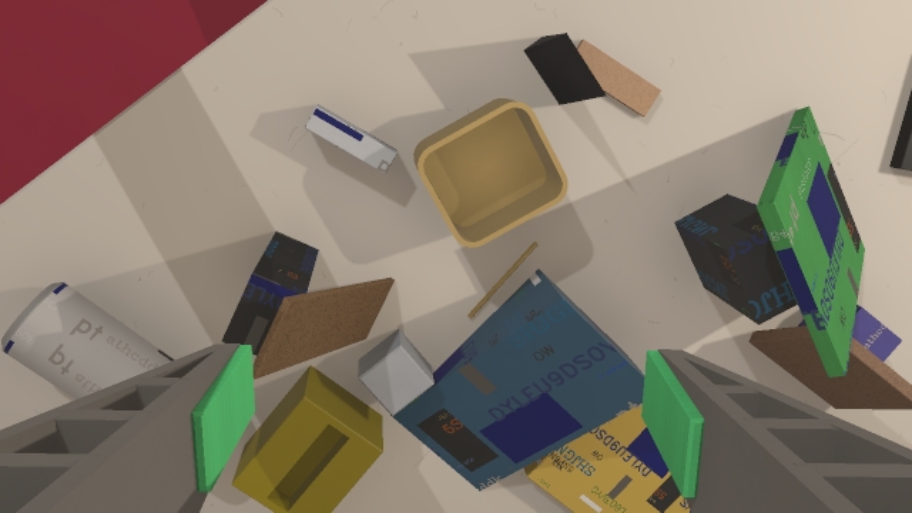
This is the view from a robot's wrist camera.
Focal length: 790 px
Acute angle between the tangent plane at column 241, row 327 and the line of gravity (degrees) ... 90
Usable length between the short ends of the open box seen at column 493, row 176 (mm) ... 71
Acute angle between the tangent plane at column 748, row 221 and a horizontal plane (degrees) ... 90
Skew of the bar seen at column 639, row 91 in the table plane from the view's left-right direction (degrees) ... 31
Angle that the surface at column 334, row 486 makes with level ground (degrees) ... 0
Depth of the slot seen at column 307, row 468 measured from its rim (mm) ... 17
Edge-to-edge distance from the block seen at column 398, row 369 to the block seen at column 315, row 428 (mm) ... 16
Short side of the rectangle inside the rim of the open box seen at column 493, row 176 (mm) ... 62
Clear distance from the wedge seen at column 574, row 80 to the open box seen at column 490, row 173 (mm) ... 23
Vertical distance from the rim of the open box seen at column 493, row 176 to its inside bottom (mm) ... 46
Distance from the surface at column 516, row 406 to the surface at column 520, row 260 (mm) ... 98
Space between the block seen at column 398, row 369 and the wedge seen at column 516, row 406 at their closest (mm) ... 5
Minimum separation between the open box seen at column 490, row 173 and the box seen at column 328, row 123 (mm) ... 11
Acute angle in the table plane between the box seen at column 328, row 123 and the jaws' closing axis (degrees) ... 30
